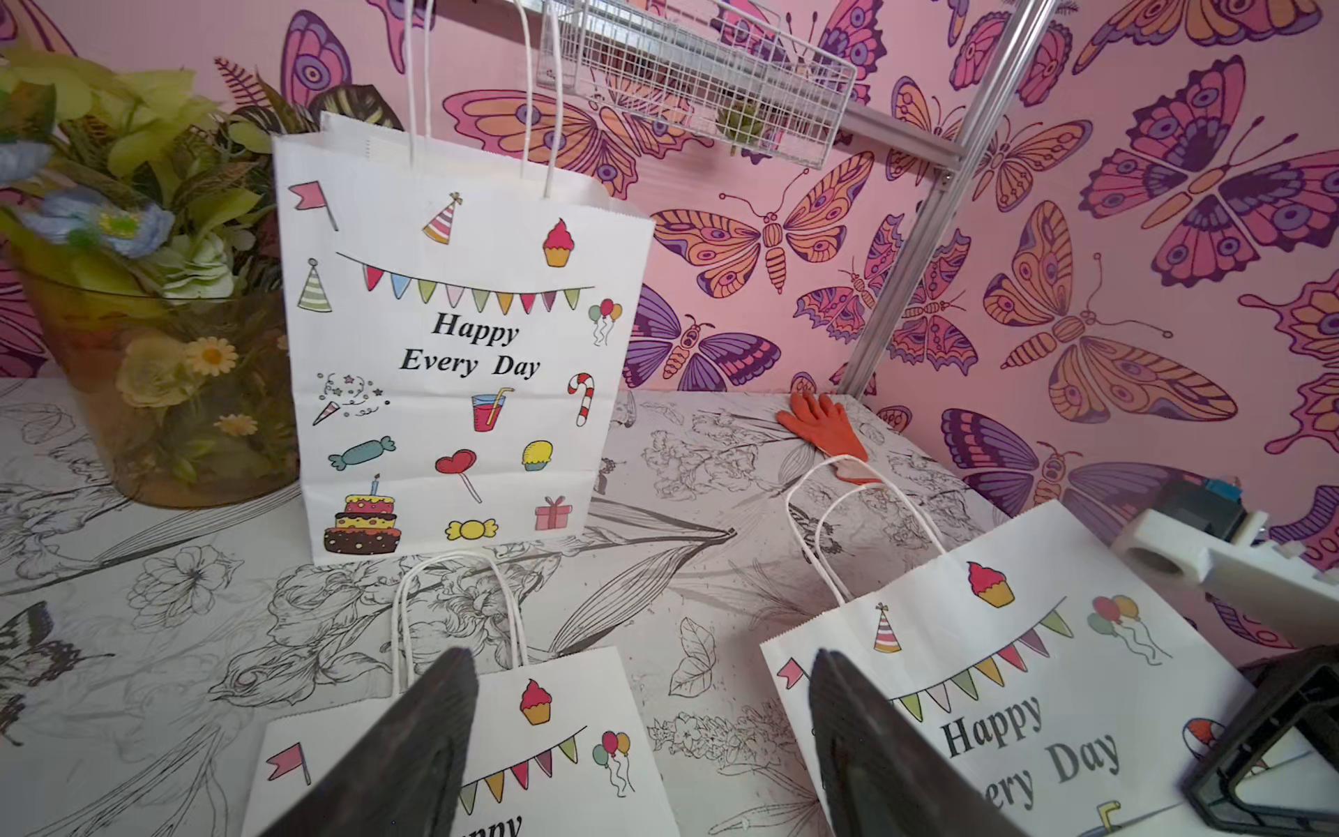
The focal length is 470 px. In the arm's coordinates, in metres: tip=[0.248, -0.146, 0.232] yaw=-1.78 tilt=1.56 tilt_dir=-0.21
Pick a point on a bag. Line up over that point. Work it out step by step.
Bag: at (1020, 646)
Spot straight below the gripper: below the image
Error right in the image ~ 0.244 m
Error up in the image ~ 0.119 m
Image right, in the arm's axes = (cos(yaw), sin(yaw)) = (cos(-1.78), sin(-1.78)) = (-0.208, -0.978)
Image up, in the arm's axes = (-sin(yaw), cos(yaw)) = (0.978, -0.208)
Move = error right * image right + error up * image up = 0.244 * (-0.208, -0.978) + 0.119 * (0.978, -0.208) = (0.066, -0.263) m
New position = tip + move = (0.248, -0.146) + (0.066, -0.263) = (0.314, -0.409) m
Distance to move = sqrt(0.066**2 + (-0.263)**2) = 0.271 m
Lined up before the move (within 0.02 m)? 0.271 >= 0.02, so no
